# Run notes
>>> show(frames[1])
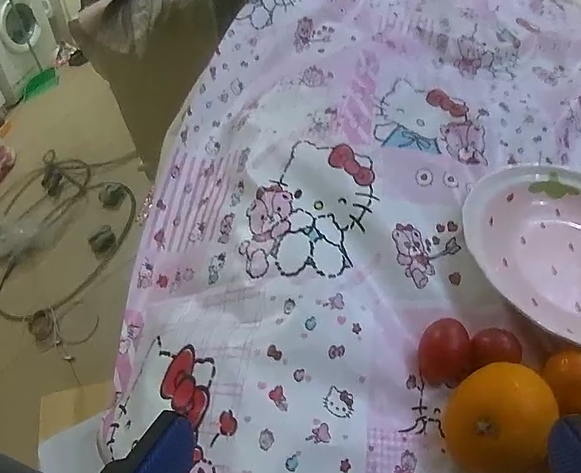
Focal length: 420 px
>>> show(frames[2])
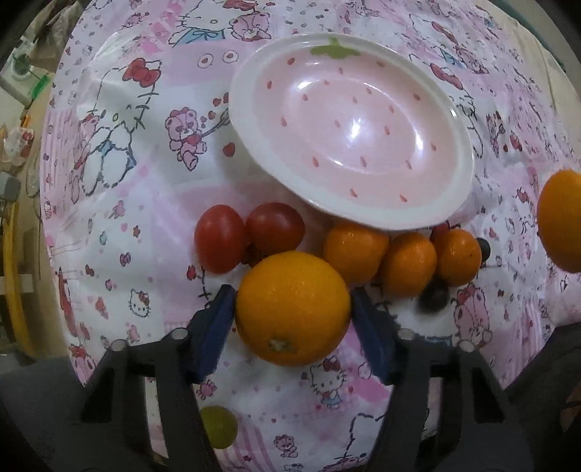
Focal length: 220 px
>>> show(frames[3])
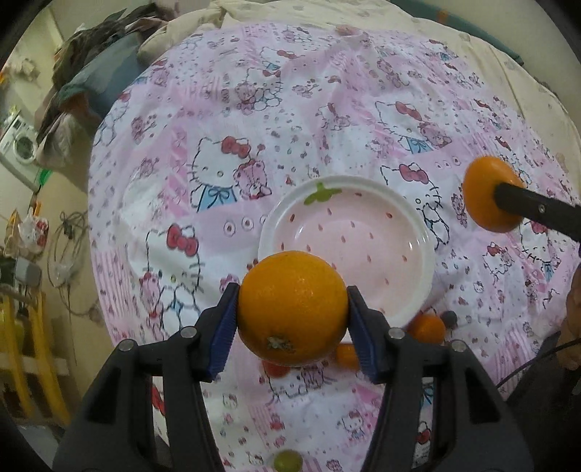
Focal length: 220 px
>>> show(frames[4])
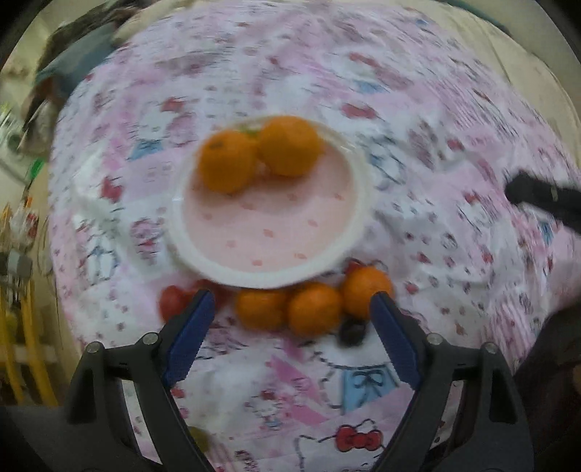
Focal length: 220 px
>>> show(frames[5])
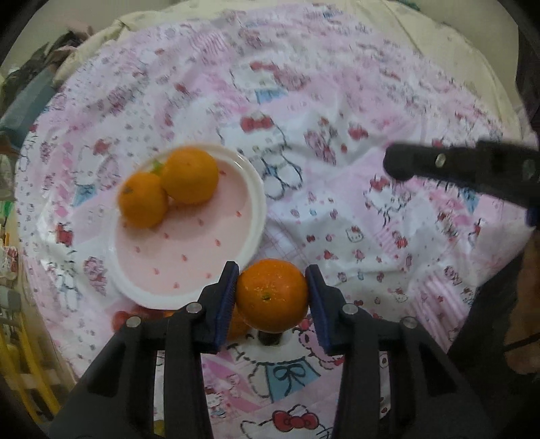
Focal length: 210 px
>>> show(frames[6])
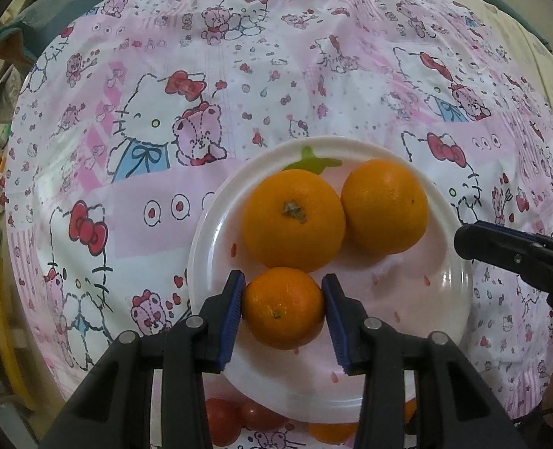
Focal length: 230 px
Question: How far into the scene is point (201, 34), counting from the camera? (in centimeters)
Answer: 20.8

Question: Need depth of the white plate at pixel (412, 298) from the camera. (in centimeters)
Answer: 14.6

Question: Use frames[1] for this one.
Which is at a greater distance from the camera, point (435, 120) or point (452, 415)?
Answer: point (435, 120)

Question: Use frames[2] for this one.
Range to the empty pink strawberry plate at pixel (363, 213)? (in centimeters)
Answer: 11.6

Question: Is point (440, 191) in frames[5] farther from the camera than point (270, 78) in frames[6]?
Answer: Yep.

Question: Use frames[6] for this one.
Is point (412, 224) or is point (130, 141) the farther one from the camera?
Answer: point (130, 141)

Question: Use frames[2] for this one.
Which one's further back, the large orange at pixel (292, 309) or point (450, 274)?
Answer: point (450, 274)

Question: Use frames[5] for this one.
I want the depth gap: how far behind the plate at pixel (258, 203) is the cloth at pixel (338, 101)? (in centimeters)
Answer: 5.9

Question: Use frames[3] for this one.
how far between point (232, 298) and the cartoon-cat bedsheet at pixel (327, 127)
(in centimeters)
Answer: 30.0

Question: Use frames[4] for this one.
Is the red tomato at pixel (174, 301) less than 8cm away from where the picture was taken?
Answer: Nope.

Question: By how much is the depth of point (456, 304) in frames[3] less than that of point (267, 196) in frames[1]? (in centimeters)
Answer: 10.6

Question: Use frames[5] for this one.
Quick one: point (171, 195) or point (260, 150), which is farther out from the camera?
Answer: point (260, 150)

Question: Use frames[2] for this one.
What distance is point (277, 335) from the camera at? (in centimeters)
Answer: 8.7

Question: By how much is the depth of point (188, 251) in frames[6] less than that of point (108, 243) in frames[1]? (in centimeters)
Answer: 92.6

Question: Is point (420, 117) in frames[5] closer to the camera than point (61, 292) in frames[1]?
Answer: Yep.

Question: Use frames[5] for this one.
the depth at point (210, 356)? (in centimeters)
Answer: 16.6

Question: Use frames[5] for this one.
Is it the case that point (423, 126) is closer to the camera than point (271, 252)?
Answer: Nope.

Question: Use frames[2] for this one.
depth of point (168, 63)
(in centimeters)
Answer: 13.3

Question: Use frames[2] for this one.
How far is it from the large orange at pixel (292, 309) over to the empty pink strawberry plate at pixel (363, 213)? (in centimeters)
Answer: 6.3

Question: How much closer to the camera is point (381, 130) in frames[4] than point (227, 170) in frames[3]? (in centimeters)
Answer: 6.4

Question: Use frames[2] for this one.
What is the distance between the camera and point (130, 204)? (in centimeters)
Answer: 11.9

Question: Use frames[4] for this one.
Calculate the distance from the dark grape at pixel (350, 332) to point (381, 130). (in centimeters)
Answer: 21.8

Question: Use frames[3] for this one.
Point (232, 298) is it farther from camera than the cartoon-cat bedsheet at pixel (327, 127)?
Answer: Nope.

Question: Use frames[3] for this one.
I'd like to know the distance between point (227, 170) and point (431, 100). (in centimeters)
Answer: 43.4

